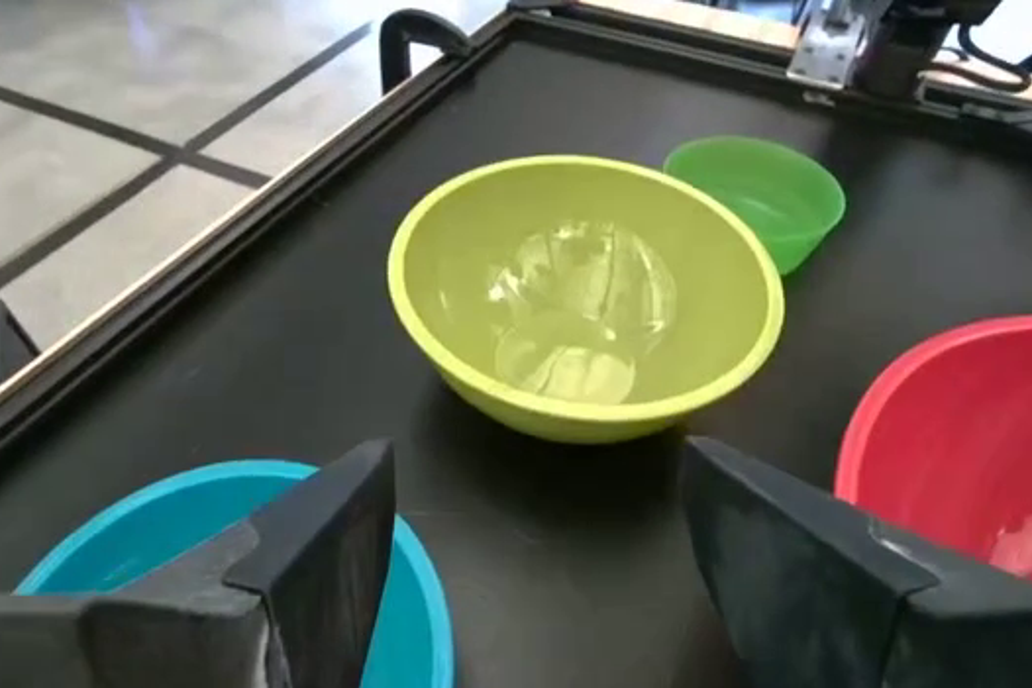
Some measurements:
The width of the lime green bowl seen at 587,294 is 19.0 centimetres.
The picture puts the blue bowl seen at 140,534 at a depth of 24.9 centimetres.
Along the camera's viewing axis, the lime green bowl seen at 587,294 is 39.5 centimetres out.
